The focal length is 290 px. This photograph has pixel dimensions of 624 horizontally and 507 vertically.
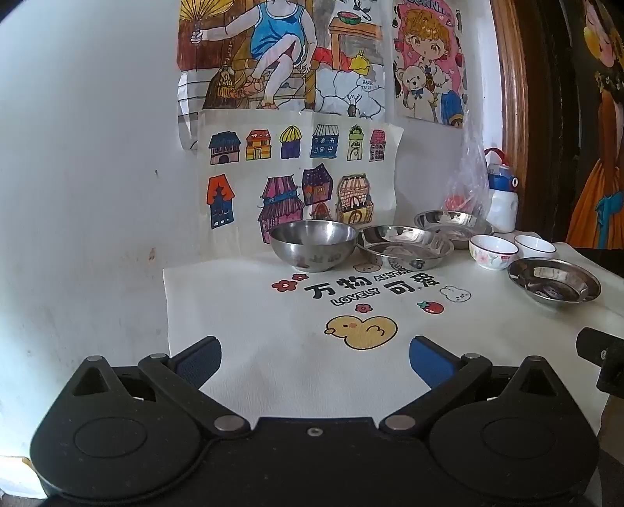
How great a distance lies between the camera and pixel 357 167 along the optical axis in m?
0.510

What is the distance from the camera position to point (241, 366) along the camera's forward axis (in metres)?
0.236

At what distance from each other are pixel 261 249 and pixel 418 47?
54.5cm

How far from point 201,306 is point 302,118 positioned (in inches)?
12.78

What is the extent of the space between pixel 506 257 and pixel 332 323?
291mm

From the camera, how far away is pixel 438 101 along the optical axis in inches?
21.24

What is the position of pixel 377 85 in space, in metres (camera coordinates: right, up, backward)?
(0.119, 0.345, -0.462)

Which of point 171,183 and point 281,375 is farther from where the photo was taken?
point 171,183

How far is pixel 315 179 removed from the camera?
0.475 metres

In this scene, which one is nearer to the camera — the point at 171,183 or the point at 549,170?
the point at 171,183

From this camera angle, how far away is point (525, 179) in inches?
22.55

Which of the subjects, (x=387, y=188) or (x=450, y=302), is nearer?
(x=450, y=302)

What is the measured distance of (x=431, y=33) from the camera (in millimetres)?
461

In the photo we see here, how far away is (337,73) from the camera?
0.423 m

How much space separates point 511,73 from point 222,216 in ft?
2.522

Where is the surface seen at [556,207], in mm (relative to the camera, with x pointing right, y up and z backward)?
(767, 197, -670)

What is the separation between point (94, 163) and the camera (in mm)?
308

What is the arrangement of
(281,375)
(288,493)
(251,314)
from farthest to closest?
1. (251,314)
2. (281,375)
3. (288,493)

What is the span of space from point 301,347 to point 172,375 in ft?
0.622

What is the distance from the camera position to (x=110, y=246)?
361 mm

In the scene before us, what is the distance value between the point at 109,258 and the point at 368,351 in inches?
15.33

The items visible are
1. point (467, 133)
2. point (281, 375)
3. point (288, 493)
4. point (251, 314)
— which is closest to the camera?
point (288, 493)

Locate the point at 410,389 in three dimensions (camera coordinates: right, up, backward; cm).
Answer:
(7.6, -9.4, -20.7)
